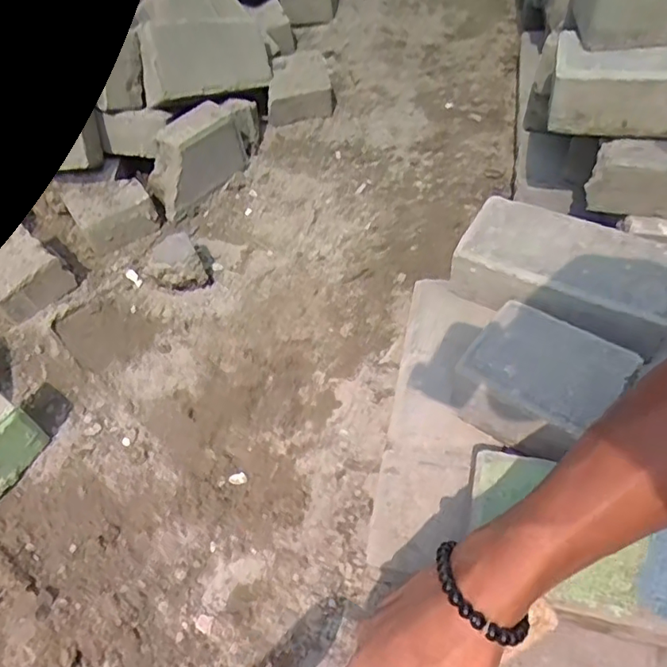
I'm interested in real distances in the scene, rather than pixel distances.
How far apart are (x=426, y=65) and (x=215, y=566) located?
0.864 meters

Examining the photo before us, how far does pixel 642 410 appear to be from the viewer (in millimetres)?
304

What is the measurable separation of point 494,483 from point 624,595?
0.351 feet

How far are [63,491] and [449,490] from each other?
1.327ft

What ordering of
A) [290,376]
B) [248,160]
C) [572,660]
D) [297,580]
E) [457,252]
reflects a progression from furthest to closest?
[248,160], [290,376], [457,252], [297,580], [572,660]

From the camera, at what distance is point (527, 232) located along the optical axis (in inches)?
22.53

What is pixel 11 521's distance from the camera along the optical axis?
0.591 m

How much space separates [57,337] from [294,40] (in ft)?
2.311

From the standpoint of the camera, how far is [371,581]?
1.652 ft

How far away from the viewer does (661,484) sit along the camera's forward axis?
28.8 cm

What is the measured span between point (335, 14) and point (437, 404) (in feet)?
3.036

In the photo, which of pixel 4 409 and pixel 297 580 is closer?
pixel 297 580

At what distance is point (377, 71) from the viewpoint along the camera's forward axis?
1009 mm

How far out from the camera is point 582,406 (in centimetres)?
45.2

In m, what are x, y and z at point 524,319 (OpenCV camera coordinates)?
(0.171, -0.012, 0.511)

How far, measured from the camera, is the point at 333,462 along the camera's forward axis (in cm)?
57.4

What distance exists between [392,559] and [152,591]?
0.771 feet

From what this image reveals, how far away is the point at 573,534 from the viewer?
0.291m

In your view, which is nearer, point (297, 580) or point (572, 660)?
point (572, 660)

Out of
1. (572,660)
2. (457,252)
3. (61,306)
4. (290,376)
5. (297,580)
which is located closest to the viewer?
(572,660)

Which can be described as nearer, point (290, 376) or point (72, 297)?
point (290, 376)

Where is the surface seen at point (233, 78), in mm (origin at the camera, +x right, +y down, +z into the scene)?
(-156, -400, 894)

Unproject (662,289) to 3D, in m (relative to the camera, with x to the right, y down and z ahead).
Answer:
(0.304, -0.041, 0.526)
